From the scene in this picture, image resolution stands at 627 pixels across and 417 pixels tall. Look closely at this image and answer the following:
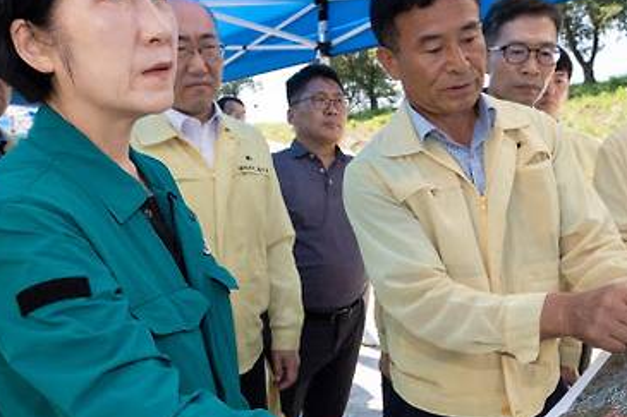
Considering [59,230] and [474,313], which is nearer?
[59,230]

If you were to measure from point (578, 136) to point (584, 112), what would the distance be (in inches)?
633

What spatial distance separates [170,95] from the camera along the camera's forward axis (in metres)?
1.00

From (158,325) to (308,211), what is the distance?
2324mm

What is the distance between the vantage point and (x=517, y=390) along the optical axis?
62.3 inches

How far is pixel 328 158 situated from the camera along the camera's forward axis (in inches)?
137

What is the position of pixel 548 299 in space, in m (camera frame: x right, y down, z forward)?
(0.49, 0.19, 1.36)

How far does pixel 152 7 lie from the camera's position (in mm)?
971

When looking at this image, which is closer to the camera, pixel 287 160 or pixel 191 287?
pixel 191 287

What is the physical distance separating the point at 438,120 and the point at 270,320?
45.8 inches

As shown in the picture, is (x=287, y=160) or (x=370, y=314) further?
(x=370, y=314)

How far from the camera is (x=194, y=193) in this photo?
226 centimetres

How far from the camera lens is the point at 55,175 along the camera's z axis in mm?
917

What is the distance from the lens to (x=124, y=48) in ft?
3.09

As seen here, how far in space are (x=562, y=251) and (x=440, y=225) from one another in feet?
1.24

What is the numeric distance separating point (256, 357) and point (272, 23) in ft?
13.7

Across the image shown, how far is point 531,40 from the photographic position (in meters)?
2.70

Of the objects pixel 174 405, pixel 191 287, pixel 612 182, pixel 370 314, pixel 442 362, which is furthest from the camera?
pixel 370 314

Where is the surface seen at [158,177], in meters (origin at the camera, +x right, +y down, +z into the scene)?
(-0.27, -0.05, 1.21)

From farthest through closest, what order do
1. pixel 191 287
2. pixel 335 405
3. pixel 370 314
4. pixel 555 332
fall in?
pixel 370 314, pixel 335 405, pixel 555 332, pixel 191 287

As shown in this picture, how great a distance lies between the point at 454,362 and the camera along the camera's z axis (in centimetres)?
164

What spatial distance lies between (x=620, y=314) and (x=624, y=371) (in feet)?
0.34

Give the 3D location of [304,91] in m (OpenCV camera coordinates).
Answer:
(-0.04, -0.63, 3.64)
